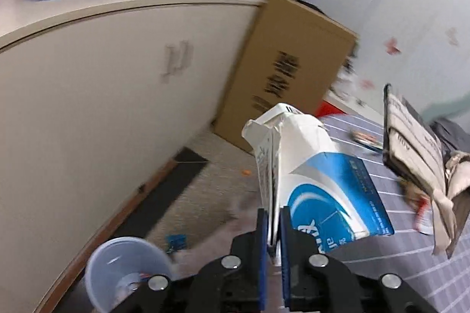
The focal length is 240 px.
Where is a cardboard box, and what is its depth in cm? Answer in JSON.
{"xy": [295, 51], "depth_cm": 97.4}
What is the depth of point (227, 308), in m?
0.063
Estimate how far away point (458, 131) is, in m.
1.324
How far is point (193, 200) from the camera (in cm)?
99.2
